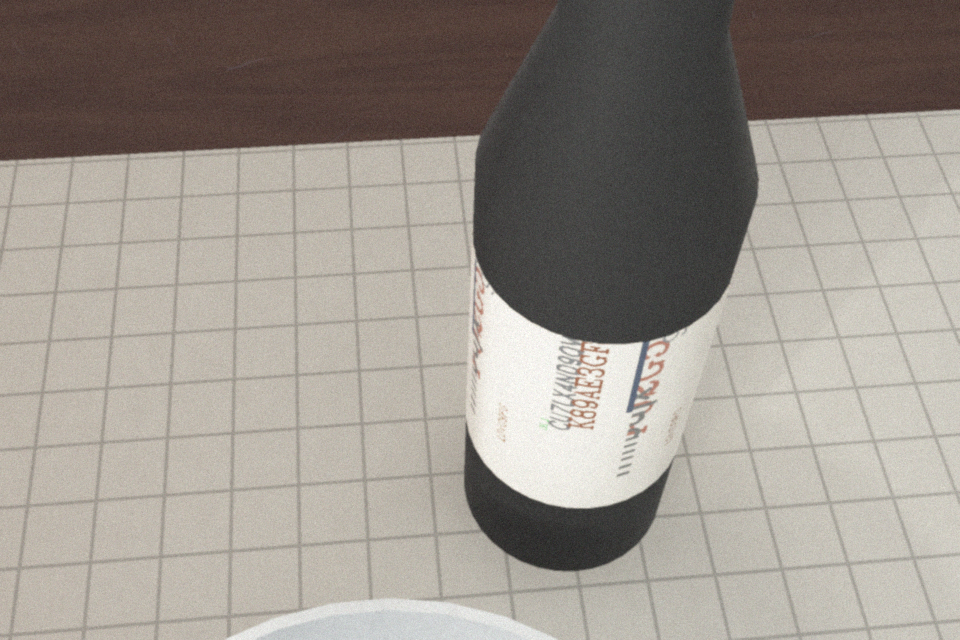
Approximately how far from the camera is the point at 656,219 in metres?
0.230

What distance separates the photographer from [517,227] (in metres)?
0.240

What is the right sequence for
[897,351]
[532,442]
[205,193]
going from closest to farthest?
[532,442]
[897,351]
[205,193]

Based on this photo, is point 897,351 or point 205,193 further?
point 205,193

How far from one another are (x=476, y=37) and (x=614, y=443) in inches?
18.98

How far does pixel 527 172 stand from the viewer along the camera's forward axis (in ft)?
0.767

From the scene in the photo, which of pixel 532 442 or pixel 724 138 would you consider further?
pixel 532 442

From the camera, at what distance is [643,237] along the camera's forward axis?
231 millimetres

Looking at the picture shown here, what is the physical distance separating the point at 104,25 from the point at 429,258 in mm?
371

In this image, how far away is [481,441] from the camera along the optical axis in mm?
317

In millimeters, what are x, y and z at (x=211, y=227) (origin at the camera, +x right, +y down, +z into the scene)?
(-94, -32, 420)

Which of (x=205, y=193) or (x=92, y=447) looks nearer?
(x=92, y=447)

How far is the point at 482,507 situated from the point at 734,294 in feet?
0.410

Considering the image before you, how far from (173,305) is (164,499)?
0.237 feet

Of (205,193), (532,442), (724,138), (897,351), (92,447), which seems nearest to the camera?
(724,138)

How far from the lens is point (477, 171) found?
0.251m

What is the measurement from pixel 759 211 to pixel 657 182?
0.218m

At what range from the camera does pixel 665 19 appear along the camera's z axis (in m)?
0.203

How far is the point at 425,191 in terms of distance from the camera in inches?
17.06

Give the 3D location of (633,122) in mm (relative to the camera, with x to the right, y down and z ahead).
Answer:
(28, -36, 218)

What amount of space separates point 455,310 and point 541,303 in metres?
0.153

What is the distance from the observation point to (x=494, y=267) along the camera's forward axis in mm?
256

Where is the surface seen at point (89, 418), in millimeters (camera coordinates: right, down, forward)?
(-121, 31, 374)
